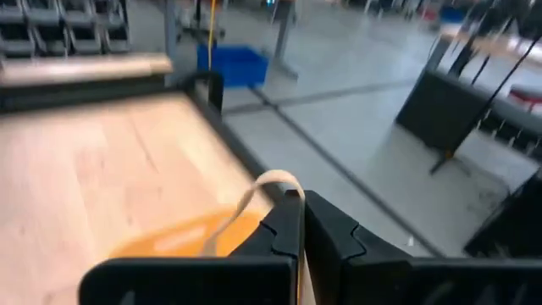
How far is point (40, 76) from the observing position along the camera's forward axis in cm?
47.6

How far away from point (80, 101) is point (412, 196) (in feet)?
6.00

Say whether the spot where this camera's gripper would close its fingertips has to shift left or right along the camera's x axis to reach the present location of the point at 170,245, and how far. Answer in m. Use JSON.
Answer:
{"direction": "left", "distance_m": 0.102}

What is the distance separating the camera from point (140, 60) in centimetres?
61.3

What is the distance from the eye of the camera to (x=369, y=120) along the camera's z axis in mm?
2434

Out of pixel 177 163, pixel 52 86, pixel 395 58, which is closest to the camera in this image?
pixel 177 163

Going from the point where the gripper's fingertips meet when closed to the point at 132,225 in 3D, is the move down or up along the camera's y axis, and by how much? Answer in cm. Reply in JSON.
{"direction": "down", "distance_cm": 6.3}

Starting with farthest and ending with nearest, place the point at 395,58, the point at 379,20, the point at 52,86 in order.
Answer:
the point at 379,20 → the point at 395,58 → the point at 52,86

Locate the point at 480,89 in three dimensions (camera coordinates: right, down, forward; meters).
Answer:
(1.464, -0.460, 1.917)

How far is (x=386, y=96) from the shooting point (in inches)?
114.57

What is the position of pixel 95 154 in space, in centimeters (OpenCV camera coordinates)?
(-25.1, 0.0, 38.5)

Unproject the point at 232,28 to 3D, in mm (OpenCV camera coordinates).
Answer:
(-517, -1614, 3502)

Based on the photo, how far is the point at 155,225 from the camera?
31.9 centimetres

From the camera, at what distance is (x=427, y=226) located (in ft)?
5.20

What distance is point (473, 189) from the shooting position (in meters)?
1.95

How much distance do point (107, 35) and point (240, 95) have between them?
3.369 feet

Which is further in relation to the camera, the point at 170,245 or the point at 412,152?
the point at 412,152

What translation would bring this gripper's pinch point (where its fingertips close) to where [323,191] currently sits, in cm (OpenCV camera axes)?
(29.6, 20.0, 154.5)

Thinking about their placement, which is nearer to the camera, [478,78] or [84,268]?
[84,268]

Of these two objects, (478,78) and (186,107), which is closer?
(186,107)

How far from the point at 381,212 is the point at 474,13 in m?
1.82

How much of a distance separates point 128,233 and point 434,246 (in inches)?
63.64

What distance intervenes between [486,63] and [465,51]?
32.1 cm

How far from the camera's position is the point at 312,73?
3.02 meters

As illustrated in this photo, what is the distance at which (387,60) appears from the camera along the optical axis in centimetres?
387.3

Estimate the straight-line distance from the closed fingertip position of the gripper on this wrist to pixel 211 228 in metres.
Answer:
0.17

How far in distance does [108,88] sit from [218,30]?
3097 millimetres
